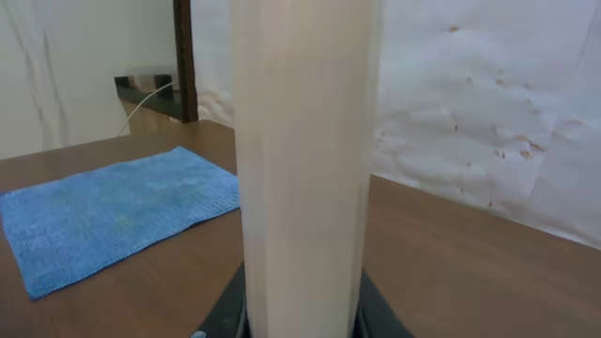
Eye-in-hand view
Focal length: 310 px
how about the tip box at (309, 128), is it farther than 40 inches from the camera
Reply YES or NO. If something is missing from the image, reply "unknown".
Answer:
unknown
Camera-to-spot at (66, 31) range, in inches?
Answer:
49.8
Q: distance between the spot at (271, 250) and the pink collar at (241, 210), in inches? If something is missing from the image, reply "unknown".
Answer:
unknown
delta depth the spot at (227, 118) vs the cloth at (112, 216), in inches? If something is missing from the image, reply "unknown".
Answer:
17.3
